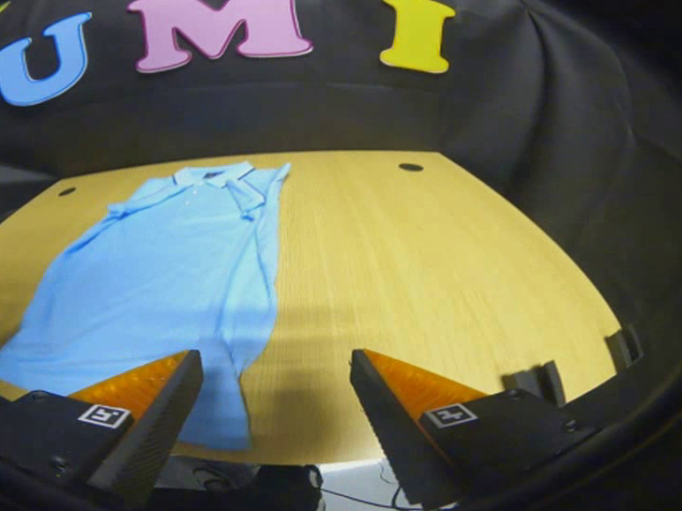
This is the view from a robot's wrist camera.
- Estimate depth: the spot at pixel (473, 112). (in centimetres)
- Somewhere near 63.2cm.
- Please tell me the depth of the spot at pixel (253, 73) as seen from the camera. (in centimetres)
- I'd say 47.8cm.
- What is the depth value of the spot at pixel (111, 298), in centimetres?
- I'd say 23.9cm.
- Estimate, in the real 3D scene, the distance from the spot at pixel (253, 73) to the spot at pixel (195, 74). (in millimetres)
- My estimate is 133mm.
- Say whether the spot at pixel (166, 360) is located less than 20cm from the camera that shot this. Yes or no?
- Yes.
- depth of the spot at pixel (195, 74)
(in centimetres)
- Close to 43.5cm.
